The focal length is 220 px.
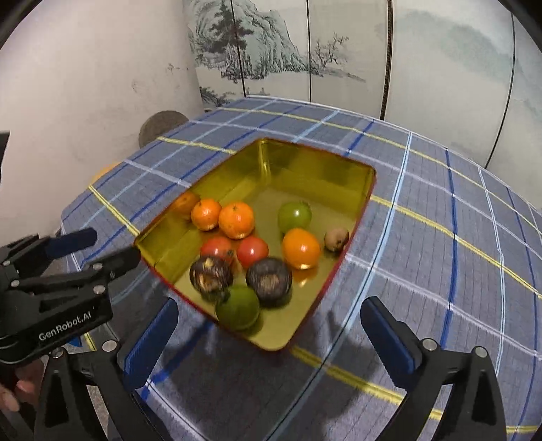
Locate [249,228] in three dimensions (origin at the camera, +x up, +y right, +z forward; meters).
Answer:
(-0.009, -0.022, 0.229)

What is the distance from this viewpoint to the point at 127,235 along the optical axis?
259mm

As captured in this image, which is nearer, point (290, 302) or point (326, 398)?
point (326, 398)

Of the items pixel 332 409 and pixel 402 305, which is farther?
pixel 402 305

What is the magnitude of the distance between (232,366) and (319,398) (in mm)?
76

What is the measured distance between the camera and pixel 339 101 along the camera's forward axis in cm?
91.1

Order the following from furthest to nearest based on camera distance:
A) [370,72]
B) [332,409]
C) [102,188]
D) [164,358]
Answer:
1. [370,72]
2. [102,188]
3. [164,358]
4. [332,409]

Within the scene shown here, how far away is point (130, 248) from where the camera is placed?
138 mm

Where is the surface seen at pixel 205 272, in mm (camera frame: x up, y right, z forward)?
(-43, -55, 174)

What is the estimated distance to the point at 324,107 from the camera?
1.823 feet

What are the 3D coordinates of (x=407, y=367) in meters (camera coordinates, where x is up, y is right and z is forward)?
(-0.052, 0.050, 0.054)

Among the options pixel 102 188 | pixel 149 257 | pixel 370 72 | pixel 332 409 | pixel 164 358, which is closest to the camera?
pixel 332 409

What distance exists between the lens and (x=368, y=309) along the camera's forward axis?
3.69 inches

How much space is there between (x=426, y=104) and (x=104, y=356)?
974 millimetres

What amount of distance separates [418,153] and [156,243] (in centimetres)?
49.2

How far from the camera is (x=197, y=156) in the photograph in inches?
15.24

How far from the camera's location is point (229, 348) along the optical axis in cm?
15.9

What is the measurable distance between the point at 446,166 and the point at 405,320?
367 millimetres

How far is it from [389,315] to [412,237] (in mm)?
188

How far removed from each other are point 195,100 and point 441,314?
199.1 cm

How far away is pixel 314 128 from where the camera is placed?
44.1 centimetres

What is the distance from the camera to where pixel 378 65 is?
2.030ft

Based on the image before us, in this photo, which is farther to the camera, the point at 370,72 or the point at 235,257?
the point at 370,72
